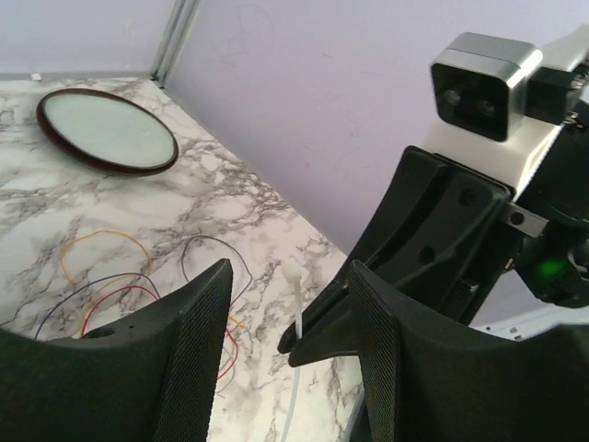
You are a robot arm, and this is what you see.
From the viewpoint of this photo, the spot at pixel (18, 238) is 39 cm away.
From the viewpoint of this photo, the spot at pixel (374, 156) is 72 cm away.
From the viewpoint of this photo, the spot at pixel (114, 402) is 6 cm away.
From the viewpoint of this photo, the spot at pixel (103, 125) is 56 cm away.
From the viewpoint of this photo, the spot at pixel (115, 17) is 67 cm away.
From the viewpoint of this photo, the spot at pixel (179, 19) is 78 cm away.
